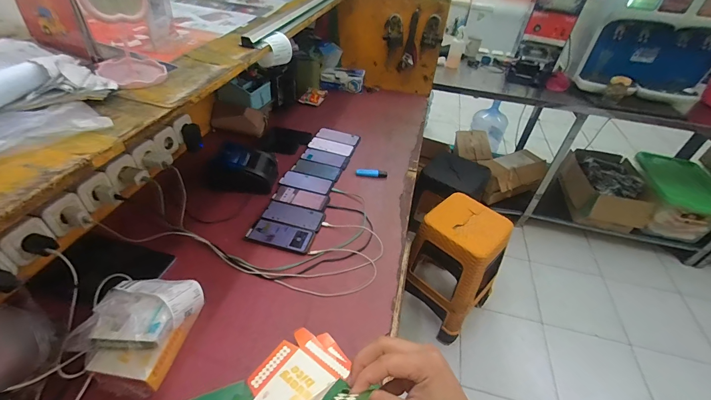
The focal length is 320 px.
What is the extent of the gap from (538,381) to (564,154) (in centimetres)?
123.5

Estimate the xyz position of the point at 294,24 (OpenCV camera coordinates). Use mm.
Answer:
(-167, -480, 878)

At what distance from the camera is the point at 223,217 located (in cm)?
89.7

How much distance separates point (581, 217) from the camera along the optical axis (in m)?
2.015

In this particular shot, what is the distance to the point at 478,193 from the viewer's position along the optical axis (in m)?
1.972

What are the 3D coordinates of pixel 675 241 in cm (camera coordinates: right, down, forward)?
(204.1, 26.4, 204.0)

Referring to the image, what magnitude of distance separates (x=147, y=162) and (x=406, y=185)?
76.7 centimetres

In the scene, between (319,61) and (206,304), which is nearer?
(206,304)

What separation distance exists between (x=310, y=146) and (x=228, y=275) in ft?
2.037

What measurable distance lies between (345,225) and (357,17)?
1.052 metres

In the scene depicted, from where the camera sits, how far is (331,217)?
0.920 m

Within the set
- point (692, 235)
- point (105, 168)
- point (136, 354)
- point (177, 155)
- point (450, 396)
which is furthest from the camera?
point (692, 235)

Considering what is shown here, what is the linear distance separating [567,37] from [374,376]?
79.18 inches

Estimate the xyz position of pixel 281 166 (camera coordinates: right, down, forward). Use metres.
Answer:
(-0.254, -0.116, 1.096)

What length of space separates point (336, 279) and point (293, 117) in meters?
0.877

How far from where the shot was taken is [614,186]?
195.7cm

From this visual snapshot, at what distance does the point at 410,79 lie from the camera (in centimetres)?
160.7

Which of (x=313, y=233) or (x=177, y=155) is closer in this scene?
(x=313, y=233)

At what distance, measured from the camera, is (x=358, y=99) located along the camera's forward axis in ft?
5.213

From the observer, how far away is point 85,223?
71.3 centimetres

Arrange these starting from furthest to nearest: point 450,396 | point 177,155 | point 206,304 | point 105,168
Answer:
point 177,155 → point 105,168 → point 206,304 → point 450,396

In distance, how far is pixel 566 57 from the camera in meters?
1.733

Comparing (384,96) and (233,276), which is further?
(384,96)
